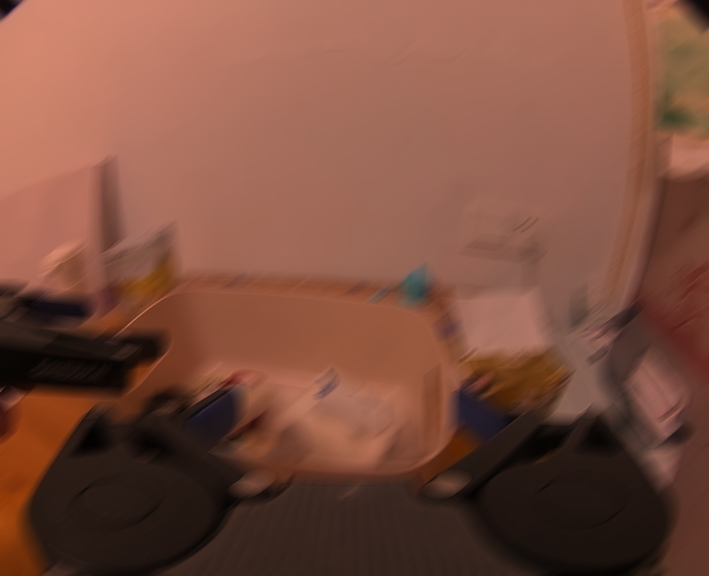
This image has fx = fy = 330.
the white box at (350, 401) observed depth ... 24 cm.
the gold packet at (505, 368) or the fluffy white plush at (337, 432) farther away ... The gold packet.
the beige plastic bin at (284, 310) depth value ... 36 cm.
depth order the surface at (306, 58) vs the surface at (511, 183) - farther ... The surface at (511, 183).
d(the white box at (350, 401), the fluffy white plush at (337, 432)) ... 3 cm.
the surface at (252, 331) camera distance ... 37 cm.
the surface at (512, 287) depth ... 64 cm.
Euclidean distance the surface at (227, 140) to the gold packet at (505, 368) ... 59 cm.
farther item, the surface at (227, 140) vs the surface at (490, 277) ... The surface at (490, 277).
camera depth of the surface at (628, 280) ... 55 cm.
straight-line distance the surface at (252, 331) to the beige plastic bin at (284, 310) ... 5 cm.
